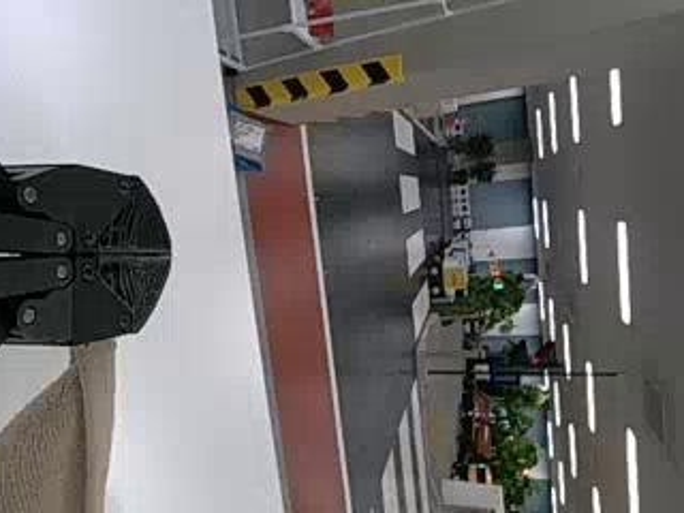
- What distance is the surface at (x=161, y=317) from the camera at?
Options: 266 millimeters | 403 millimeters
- 403 millimeters
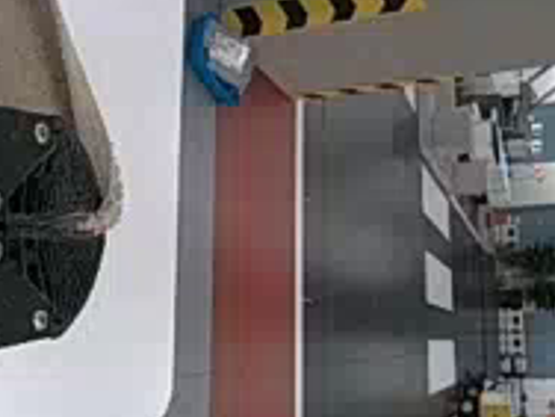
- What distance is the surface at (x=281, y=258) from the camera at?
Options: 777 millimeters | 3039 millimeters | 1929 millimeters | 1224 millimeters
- 3039 millimeters
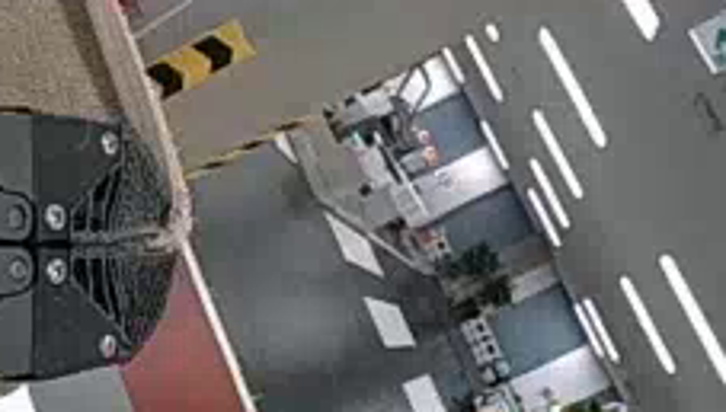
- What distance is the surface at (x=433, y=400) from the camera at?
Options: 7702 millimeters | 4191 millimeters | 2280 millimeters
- 7702 millimeters
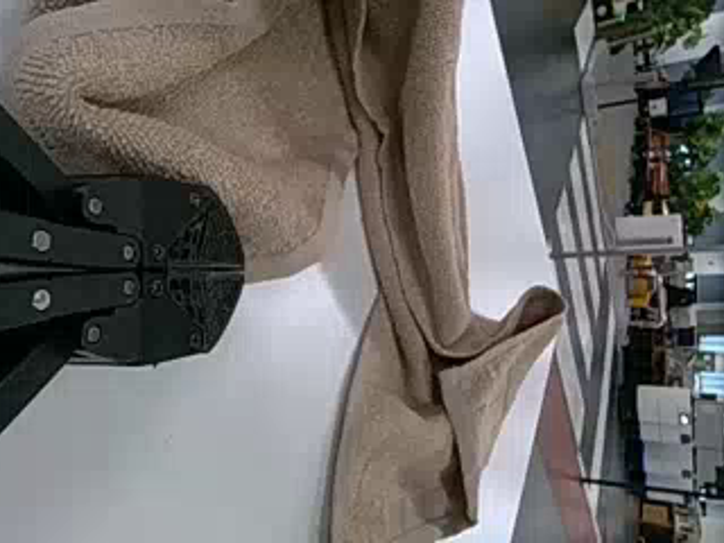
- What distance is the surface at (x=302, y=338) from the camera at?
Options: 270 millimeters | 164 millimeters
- 270 millimeters
